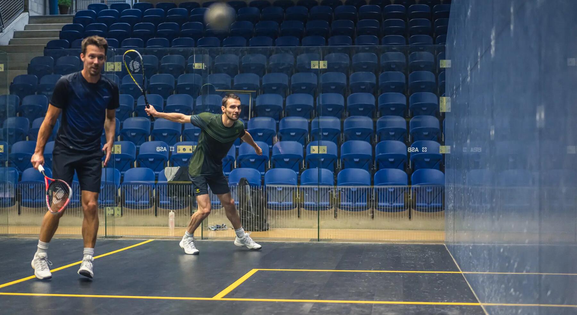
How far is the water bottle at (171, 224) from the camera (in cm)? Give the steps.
Opposite edges: (171, 210), (171, 235)
Real size ≈ 25.7 cm
Size in the image = 235 - 210 = 25 px
Focal length ≈ 600 px
Distance from the camera = focal length * real size / size in the image = 600 * 25.7 / 25 = 616.8 cm
